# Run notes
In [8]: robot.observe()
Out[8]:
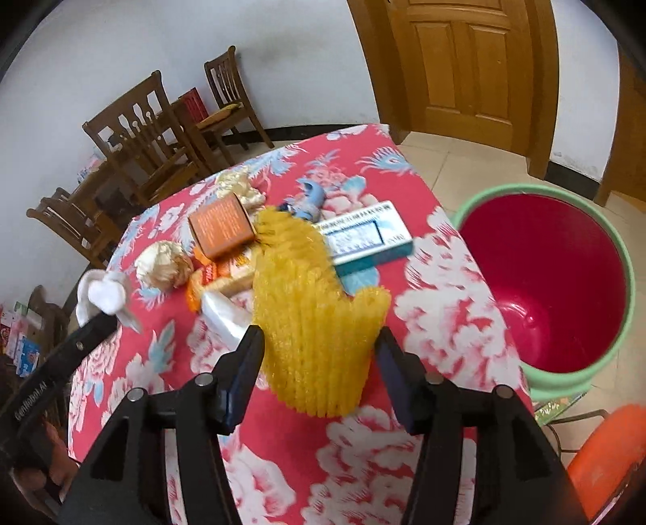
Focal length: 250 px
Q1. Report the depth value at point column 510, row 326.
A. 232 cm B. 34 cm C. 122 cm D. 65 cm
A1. B. 34 cm

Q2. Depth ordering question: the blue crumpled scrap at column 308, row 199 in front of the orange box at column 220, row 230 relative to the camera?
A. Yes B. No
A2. B. No

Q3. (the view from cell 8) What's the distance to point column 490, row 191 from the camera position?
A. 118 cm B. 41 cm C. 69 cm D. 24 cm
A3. D. 24 cm

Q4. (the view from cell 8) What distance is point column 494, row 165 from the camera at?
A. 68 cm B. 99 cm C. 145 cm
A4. B. 99 cm

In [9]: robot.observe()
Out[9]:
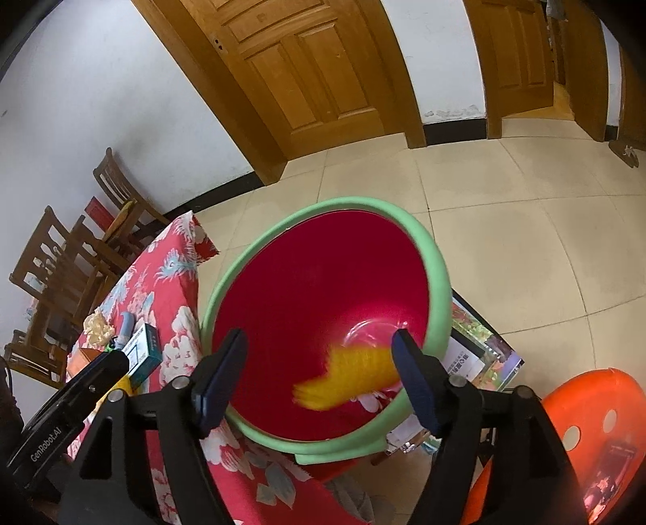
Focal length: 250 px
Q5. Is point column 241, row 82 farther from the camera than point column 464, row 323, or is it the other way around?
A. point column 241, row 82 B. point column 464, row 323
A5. A. point column 241, row 82

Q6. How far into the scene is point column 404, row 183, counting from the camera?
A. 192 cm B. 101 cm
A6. B. 101 cm

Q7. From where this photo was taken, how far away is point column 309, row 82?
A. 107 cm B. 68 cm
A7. A. 107 cm

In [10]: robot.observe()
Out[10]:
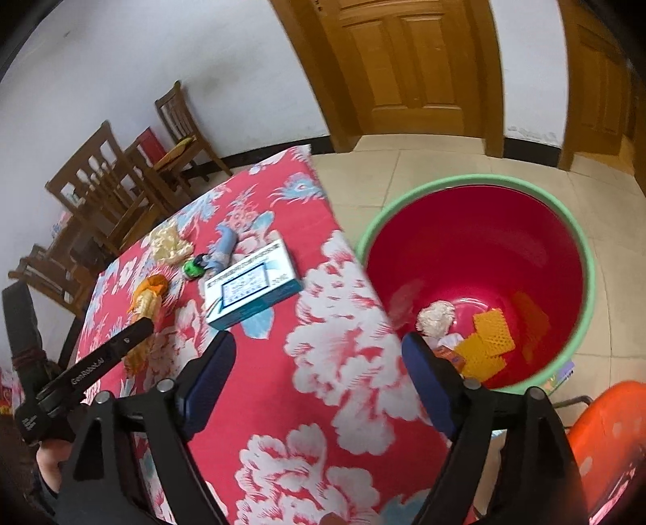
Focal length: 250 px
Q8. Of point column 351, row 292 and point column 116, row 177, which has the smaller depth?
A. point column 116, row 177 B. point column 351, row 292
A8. B. point column 351, row 292

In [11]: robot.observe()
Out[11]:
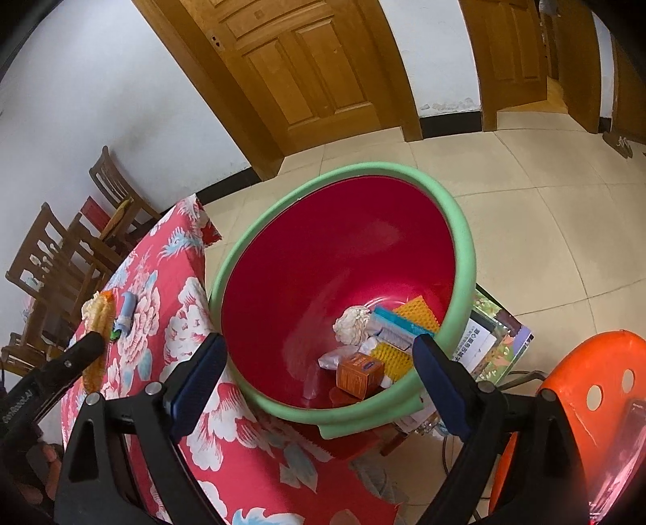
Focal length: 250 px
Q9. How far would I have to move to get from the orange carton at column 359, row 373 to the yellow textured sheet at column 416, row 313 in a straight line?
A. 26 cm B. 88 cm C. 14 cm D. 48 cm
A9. C. 14 cm

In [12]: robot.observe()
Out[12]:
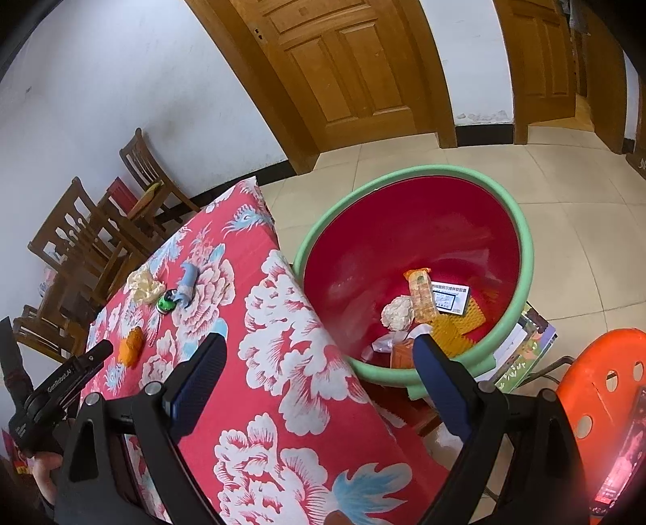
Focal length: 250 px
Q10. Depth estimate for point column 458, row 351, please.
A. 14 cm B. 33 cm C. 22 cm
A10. B. 33 cm

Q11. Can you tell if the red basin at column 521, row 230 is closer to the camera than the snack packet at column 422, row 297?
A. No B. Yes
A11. B. Yes

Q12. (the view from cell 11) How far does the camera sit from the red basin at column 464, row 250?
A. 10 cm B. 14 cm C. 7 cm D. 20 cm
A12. B. 14 cm

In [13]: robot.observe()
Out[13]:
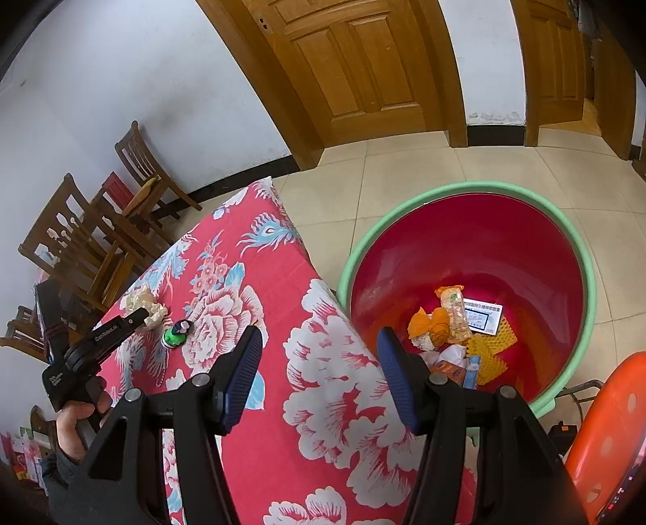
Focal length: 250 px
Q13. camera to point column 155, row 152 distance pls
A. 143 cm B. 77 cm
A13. A. 143 cm

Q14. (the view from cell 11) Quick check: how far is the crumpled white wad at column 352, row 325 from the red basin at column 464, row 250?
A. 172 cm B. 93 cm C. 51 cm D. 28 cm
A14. D. 28 cm

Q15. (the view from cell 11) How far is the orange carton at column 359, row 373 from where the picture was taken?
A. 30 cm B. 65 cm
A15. A. 30 cm

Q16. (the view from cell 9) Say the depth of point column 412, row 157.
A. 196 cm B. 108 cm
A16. B. 108 cm

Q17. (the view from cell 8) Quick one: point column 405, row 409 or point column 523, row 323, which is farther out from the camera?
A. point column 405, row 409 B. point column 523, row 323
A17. B. point column 523, row 323

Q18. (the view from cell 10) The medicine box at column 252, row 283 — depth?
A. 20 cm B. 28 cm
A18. A. 20 cm

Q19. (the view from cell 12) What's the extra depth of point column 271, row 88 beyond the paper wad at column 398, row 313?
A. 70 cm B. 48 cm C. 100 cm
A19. A. 70 cm

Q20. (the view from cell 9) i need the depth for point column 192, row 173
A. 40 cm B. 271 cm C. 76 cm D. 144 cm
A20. D. 144 cm

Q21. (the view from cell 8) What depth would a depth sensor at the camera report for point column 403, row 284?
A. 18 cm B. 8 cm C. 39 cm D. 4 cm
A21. A. 18 cm

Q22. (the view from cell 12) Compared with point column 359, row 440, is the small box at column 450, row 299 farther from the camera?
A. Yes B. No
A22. A. Yes

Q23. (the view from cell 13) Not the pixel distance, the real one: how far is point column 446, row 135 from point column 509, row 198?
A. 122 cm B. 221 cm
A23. A. 122 cm

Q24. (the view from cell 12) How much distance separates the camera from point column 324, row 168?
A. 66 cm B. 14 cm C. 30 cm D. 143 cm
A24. D. 143 cm

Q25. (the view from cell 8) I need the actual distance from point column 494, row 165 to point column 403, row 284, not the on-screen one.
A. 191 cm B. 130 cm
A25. B. 130 cm

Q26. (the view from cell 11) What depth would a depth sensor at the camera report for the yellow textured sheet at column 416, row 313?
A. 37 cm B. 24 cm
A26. A. 37 cm

